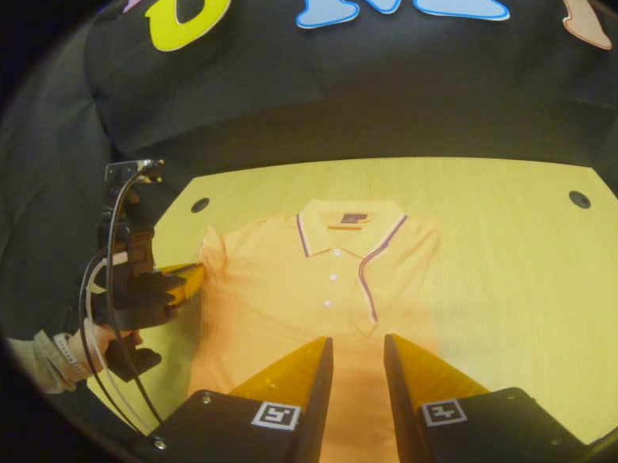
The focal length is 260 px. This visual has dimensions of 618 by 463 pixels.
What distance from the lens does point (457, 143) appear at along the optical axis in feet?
1.47

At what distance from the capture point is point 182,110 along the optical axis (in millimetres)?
538

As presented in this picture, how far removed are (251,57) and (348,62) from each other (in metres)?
0.20

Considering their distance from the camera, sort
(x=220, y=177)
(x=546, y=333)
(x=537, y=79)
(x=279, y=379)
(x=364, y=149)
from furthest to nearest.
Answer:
(x=220, y=177), (x=364, y=149), (x=537, y=79), (x=546, y=333), (x=279, y=379)

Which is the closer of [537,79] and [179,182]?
[537,79]

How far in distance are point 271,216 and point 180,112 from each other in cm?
43.5

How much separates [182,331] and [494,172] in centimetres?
68.3

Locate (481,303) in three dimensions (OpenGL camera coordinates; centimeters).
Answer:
(20.6, -10.2, -24.4)

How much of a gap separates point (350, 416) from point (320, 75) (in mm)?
597

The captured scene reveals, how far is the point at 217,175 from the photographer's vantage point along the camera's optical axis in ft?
2.33

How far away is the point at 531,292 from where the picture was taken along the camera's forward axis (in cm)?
22.2

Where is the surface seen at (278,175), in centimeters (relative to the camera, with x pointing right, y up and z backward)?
(-7.8, 15.6, -60.7)

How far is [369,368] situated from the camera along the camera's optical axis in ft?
0.75

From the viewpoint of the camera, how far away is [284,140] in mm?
568

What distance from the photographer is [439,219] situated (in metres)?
0.37

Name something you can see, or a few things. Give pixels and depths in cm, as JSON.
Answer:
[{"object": "shirt", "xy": [292, 292], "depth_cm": 33.8}]

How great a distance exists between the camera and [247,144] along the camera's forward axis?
0.60m

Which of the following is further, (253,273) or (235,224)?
(235,224)
